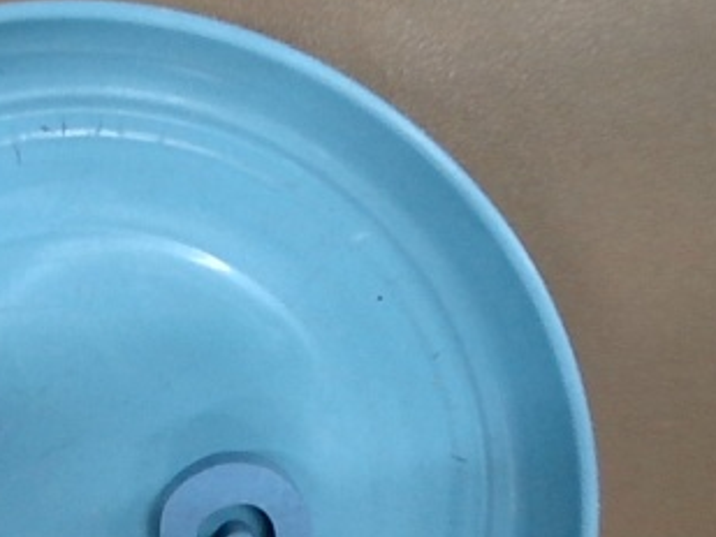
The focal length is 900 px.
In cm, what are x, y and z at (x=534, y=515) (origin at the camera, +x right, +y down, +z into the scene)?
(3.5, 5.0, 18.5)

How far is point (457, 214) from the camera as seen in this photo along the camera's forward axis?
17.2 centimetres

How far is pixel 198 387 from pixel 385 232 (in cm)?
4.9

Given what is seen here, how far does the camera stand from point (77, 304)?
7.00 inches

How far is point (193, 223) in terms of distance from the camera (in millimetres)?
180

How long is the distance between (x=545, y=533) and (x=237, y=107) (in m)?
0.104

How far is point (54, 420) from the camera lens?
0.178 meters

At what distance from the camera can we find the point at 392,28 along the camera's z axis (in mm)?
192

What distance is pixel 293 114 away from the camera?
0.561 ft

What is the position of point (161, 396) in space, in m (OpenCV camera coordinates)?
(-0.041, 0.027, 0.182)

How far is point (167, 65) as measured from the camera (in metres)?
0.166

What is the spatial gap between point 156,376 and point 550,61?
10.4cm

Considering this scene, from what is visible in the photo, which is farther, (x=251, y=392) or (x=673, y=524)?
(x=673, y=524)

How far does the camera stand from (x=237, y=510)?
18.2 cm

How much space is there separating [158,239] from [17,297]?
0.031 meters

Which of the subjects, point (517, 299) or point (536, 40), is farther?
point (536, 40)

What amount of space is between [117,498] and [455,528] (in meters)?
0.072

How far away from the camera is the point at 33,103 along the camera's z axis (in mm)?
168

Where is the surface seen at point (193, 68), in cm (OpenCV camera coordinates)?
(-3.0, -3.6, 16.6)

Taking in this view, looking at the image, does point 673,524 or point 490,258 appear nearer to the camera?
point 490,258

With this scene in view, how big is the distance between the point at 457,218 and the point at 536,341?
0.028 metres
